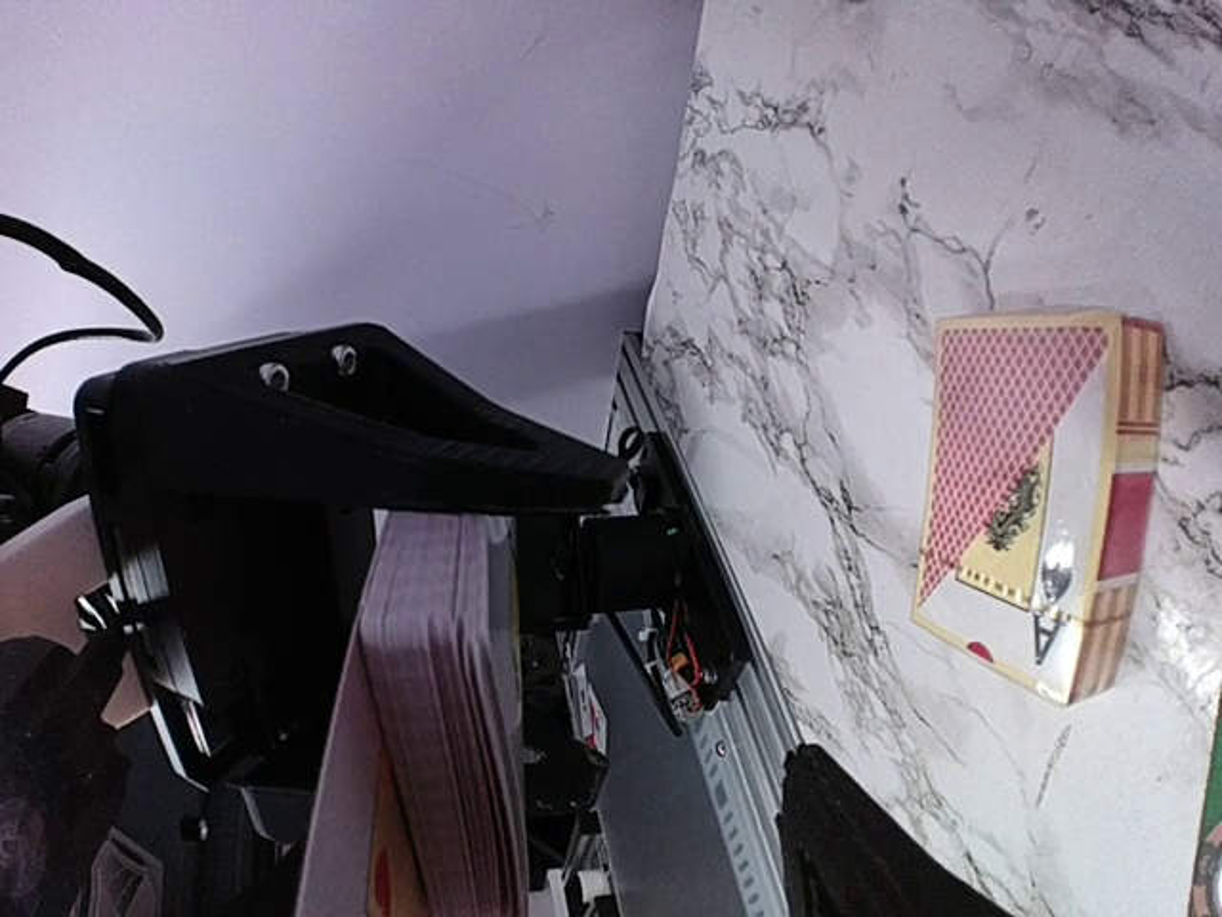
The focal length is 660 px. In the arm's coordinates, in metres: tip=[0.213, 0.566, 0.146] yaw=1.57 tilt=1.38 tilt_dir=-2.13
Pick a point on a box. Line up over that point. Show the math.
Box: at (1041, 497)
Where the gripper would land: (602, 787)
Error right in the image ~ -0.010 m (measured parallel to the ground, though from here the point appears right of the landing spot)
Error up in the image ~ 0.043 m
Image right, in the arm's axes = (cos(yaw), sin(yaw)) = (cos(1.57), sin(1.57)) = (0.001, 1.000)
Image up, in the arm's axes = (-sin(yaw), cos(yaw)) = (-1.000, 0.001)
Move = error right * image right + error up * image up = -0.010 * (0.001, 1.000) + 0.043 * (-1.000, 0.001) = (-0.043, -0.010) m
Target = tip + move = (0.213, 0.566) + (-0.043, -0.010) = (0.170, 0.556) m
Distance to move = sqrt((-0.043)**2 + (-0.010)**2) = 0.044 m
Lined up before the move (within 0.02 m)? 0.044 >= 0.02, so no
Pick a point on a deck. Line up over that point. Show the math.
Deck: at (430, 747)
Where the gripper would land: (602, 787)
Error right in the image ~ 0.022 m (measured parallel to the ground, though from here the point appears left of the landing spot)
Error up in the image ~ 0.016 m
Image right, in the arm's axes = (cos(yaw), sin(yaw)) = (cos(1.57), sin(1.57)) = (0.001, 1.000)
Image up, in the arm's axes = (-sin(yaw), cos(yaw)) = (-1.000, 0.001)
Move = error right * image right + error up * image up = 0.022 * (0.001, 1.000) + 0.016 * (-1.000, 0.001) = (-0.016, 0.022) m
Target = tip + move = (0.213, 0.566) + (-0.016, 0.022) = (0.197, 0.588) m
Distance to move = sqrt((-0.016)**2 + 0.022**2) = 0.027 m
Lined up before the move (within 0.02 m)? 0.027 >= 0.02, so no
